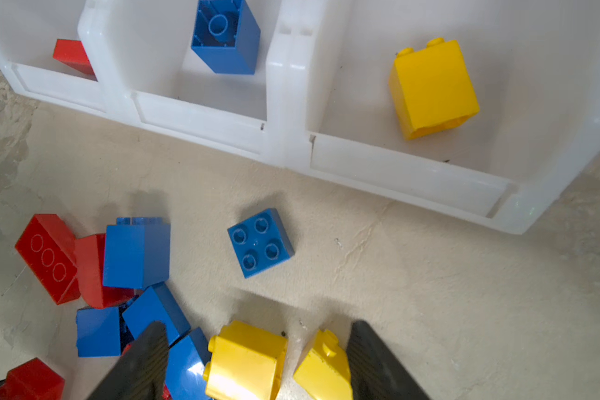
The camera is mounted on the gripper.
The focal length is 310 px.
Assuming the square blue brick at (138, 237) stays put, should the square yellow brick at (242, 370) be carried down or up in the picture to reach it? Up.
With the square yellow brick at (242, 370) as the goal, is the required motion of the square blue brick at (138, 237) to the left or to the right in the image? Right.
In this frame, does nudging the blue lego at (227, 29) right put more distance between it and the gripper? No.
